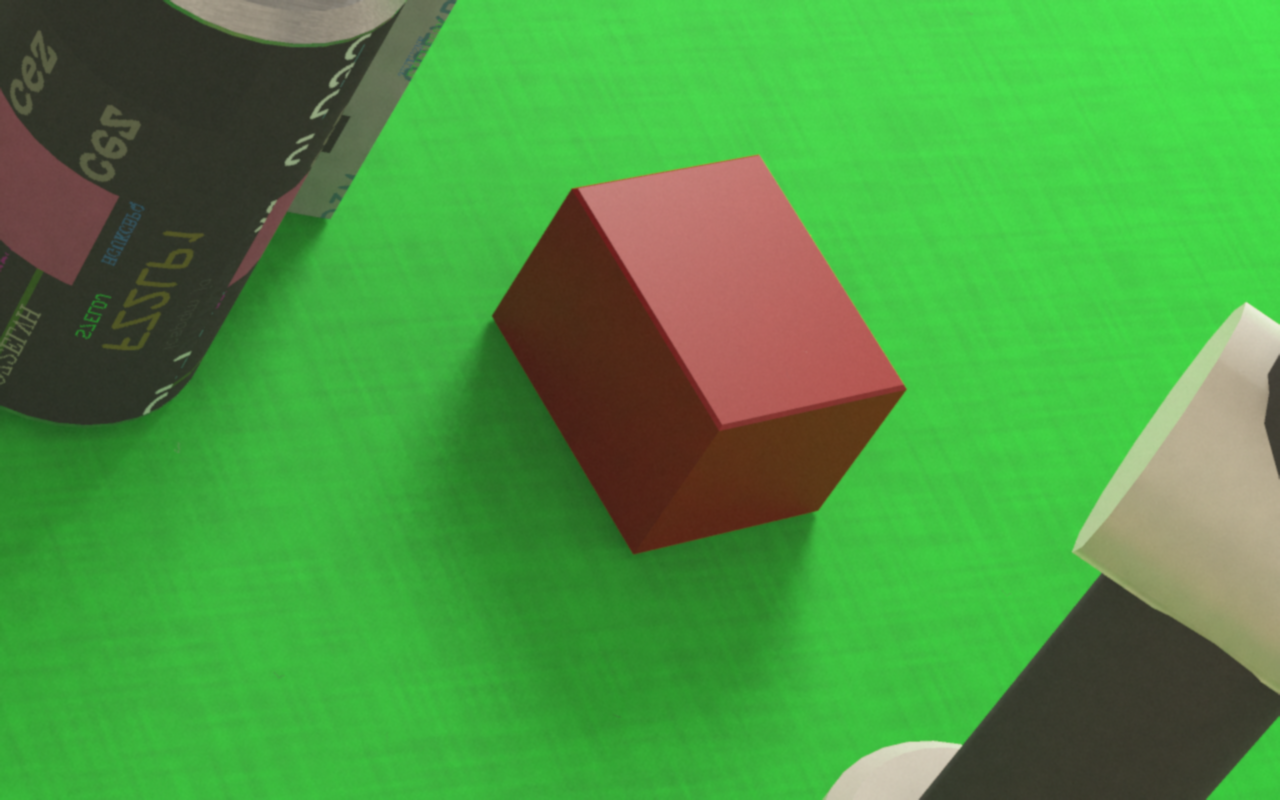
### Can you estimate how far point (186, 319) is from the box at (696, 352) in inches?
4.1 inches.

### The box at (696, 352) is how far from the camera in inches?
40.0 inches.

### For this image, is point (985, 653) less than 17 inches away from the camera? Reply YES or NO.
NO.

### Which of the two, point (989, 56) or point (980, 728), is further from the camera?
Point (989, 56).

### Which has the lower depth value, point (1195, 48) or point (835, 330)?
Point (835, 330).

### depth of point (186, 319)
Answer in inches.
38.4 inches.

### Let me know the depth of point (658, 398). Answer in inches.
40.2 inches.

